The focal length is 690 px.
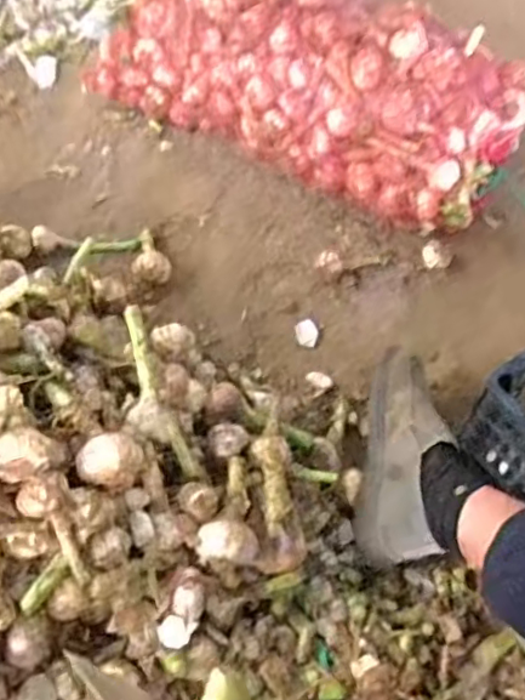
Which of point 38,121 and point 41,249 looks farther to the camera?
point 38,121

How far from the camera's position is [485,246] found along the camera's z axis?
3.754 feet

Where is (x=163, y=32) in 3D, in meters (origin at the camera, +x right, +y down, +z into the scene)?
(-0.165, -0.529, 1.155)

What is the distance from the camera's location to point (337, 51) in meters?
1.000

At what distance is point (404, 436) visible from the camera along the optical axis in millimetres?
803

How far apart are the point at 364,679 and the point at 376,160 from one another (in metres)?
0.691

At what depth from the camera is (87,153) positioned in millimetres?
1220

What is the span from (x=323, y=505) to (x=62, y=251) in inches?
22.27

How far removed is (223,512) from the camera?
71.8cm

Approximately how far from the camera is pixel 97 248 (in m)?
1.059

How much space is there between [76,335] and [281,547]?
342mm

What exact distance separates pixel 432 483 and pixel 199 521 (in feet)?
0.865

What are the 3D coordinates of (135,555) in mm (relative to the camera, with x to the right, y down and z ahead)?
(-127, 205, 684)

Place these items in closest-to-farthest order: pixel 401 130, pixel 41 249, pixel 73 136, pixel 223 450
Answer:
pixel 223 450
pixel 401 130
pixel 41 249
pixel 73 136

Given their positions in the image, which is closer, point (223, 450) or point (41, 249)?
point (223, 450)

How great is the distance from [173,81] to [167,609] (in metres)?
0.872

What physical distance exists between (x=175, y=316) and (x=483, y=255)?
51.4cm

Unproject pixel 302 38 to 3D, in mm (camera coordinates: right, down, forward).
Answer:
(59, -460, 1024)

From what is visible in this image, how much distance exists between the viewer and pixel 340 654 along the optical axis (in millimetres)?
723

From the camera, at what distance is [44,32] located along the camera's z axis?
138.0 centimetres

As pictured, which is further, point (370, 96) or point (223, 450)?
point (370, 96)

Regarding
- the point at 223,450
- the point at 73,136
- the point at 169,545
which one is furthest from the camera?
the point at 73,136

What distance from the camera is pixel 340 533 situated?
82.6cm
